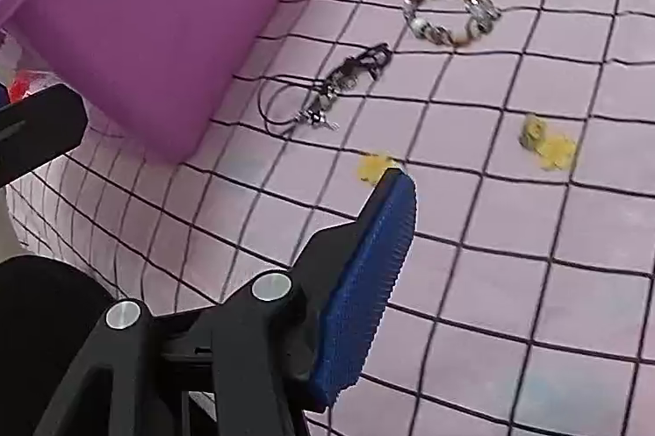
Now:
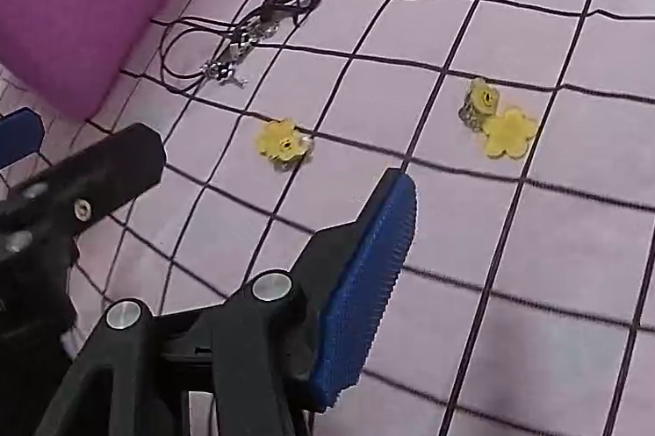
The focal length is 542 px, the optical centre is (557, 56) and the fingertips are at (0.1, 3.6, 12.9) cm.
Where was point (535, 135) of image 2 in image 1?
[574, 152]
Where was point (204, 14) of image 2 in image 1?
[290, 71]
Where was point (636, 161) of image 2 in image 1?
[647, 166]
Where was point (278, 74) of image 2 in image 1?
[367, 118]
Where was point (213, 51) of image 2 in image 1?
[303, 101]
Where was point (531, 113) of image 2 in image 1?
[571, 137]
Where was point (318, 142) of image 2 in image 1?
[410, 168]
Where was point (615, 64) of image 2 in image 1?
[628, 98]
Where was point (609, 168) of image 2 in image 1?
[629, 171]
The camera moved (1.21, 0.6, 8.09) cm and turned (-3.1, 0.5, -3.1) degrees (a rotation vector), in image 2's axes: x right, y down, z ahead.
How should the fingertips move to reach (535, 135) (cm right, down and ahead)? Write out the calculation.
Match in image 1: (574, 152)
Lens distortion: small
With the camera's turn undone = (574, 152) rotated by (3.1, -0.5, 3.1) degrees = (565, 123)
Parallax in x = 565 - 535 = 30 px
Pixels from centre = 565 - 557 = 8 px
Depth = (focal length * move right - pixels from centre * move ahead) / parallax = (542 * 1.21 - 8 * 8.09) / 30 = (655.82 - 64.72) / 30 = 591.1 / 30 = 19.7 cm
Right of the camera = (x - centre x) * depth / focal length = (535 - 557) * 19.7 / 542 = -0.8 cm
Down from the camera = (y - centre y) * depth / focal length = (135 - 56) * 19.7 / 542 = 2.9 cm
From the fingertips = (right, down, depth) - fingertips = (-0.8, 2.9, 19.7) - (0.1, 3.6, 12.9) = (-0.9, -0.7, 6.8) cm
Would the fingertips close on that exact spot? no
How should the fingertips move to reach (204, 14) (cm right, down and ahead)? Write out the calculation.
Match in image 1: (290, 71)
Lens distortion: too large to triangulate
Estimated depth: about 26.6 cm
Right of the camera: about -20.6 cm
Down from the camera: about -2.4 cm
From the fingertips = (right, down, depth) - fingertips = (-20.6, -2.4, 26.6) - (0.1, 3.6, 12.9) = (-20.7, -6.0, 13.7) cm
Would the fingertips close on that exact spot? no
